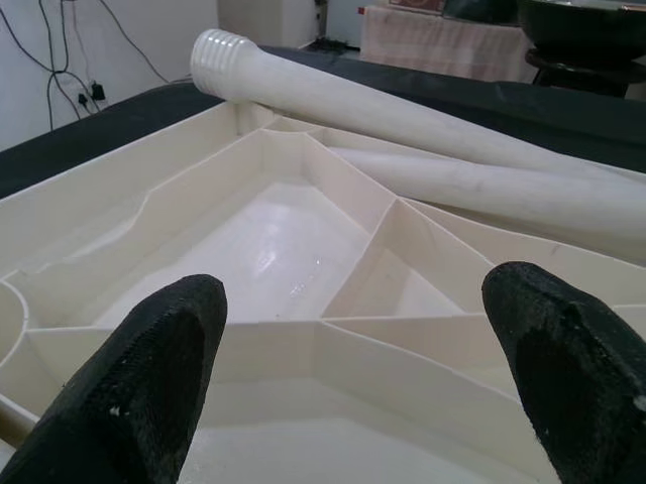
Which is nearer to us in this shot, the ribs at pixel column 363, row 269 or pixel column 546, row 171? Use a full sentence.
Of pixel column 546, row 171 and the ribs at pixel column 363, row 269, the one nearer the lens is the ribs at pixel column 363, row 269.
What depth would a depth sensor at the camera report for pixel column 426, row 457? Round it. Use a full sentence.
The depth of pixel column 426, row 457 is 14 centimetres.
Is it pixel column 462, row 124 or pixel column 421, row 255 that's closer to the camera? Use a full sentence.
Of pixel column 462, row 124 and pixel column 421, row 255, the camera is closer to pixel column 421, row 255.
Answer this for the image: pixel column 14, row 163 closer to the camera than pixel column 514, row 238? Reply YES or NO.
NO
What's the distance between the ribs at pixel column 363, row 269 and pixel column 233, row 101? Round it. Use a full sentence.
The distance from the ribs at pixel column 363, row 269 to pixel column 233, row 101 is 19 centimetres.
